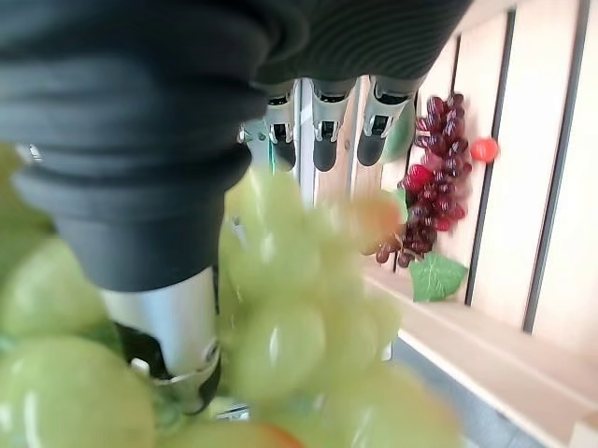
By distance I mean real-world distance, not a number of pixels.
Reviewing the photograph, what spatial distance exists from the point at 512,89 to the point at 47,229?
0.370 meters

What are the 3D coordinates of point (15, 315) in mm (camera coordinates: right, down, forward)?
(-68, 19, 74)

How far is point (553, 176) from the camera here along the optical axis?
244 millimetres

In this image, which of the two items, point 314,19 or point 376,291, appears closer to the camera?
point 314,19

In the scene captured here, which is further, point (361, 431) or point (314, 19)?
point (361, 431)

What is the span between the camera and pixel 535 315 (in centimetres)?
25.2

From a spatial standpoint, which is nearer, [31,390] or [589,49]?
[31,390]

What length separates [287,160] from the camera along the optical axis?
18.7cm

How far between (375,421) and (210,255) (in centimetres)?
7.3

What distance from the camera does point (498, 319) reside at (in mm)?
280

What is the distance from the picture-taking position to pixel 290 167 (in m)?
0.193

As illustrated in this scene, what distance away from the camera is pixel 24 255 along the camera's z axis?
3.02 inches

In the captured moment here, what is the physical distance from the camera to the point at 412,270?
1.059 feet

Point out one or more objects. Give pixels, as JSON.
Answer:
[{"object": "green leaf", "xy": [434, 278]}]

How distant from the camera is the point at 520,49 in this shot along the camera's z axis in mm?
272

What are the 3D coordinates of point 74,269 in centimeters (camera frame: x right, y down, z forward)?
(-5.7, 0.8, 8.0)

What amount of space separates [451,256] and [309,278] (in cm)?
29.9

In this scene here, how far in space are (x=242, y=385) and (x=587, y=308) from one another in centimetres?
27.1
